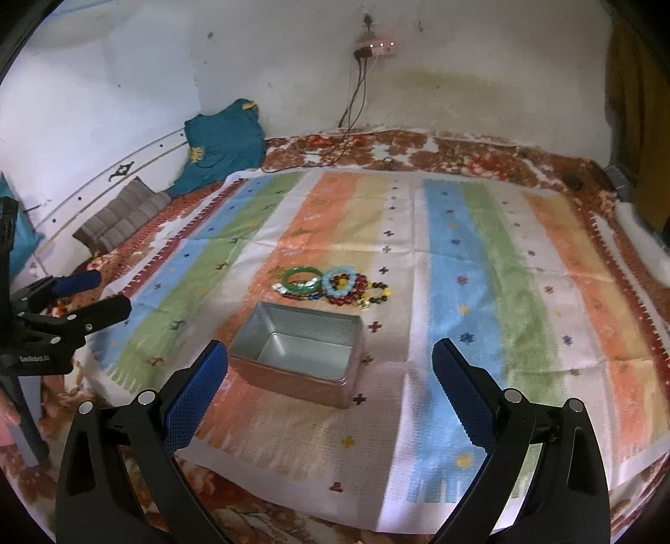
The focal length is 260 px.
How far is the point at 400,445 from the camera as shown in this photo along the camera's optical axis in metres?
0.22

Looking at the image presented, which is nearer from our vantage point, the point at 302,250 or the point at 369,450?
the point at 369,450

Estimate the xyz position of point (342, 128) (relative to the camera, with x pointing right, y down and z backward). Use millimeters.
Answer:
(35, -651, -1021)

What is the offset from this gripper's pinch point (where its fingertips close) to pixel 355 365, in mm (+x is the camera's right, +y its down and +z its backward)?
(23, 70, -155)

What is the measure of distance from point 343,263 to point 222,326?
0.24 metres

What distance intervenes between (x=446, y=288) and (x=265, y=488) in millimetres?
383

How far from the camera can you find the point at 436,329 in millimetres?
343

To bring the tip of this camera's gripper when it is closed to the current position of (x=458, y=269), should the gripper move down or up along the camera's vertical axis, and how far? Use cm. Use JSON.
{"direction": "up", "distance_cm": 4.4}

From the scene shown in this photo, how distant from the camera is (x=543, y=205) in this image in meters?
0.57

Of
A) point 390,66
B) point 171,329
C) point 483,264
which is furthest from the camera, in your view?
point 390,66

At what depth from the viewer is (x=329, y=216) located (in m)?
0.60

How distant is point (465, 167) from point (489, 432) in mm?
919

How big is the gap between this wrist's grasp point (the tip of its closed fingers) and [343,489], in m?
0.19

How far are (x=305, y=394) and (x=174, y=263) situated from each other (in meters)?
0.46

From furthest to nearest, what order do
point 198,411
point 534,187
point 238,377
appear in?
point 534,187 → point 238,377 → point 198,411

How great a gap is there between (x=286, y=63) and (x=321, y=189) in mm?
741

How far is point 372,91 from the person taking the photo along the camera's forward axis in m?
0.86

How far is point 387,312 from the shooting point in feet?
1.23

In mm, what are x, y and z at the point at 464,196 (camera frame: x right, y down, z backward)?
(360, -214, -628)

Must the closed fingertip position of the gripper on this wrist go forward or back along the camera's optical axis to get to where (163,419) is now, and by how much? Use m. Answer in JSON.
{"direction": "back", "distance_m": 0.071}

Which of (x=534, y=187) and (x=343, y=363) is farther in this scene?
(x=534, y=187)

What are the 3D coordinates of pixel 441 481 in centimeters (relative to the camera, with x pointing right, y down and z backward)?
(11.2, 21.5, -18.5)

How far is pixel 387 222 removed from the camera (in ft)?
1.80

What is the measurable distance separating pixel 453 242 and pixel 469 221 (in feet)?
0.36

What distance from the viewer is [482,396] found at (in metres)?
0.07

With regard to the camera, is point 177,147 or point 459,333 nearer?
point 459,333

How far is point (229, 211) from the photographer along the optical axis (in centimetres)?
70.2
